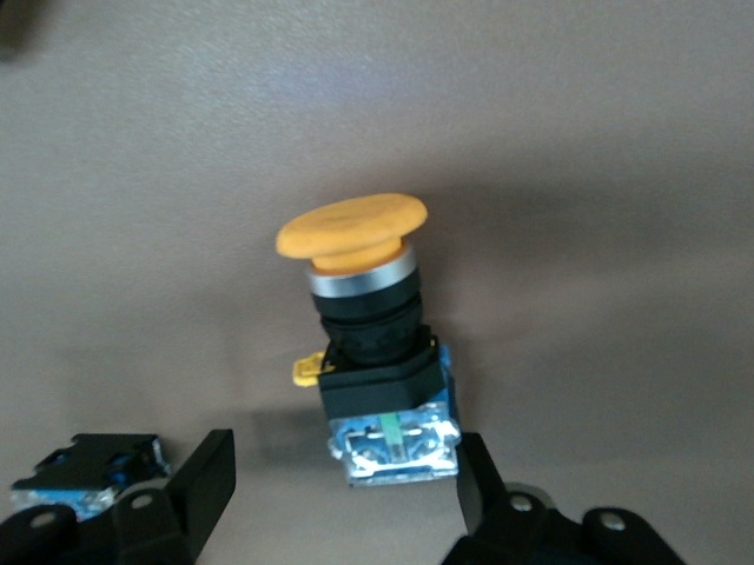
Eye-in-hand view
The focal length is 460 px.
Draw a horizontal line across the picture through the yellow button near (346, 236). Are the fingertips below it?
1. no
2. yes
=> 2
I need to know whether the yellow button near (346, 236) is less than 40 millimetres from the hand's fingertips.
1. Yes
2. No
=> 2
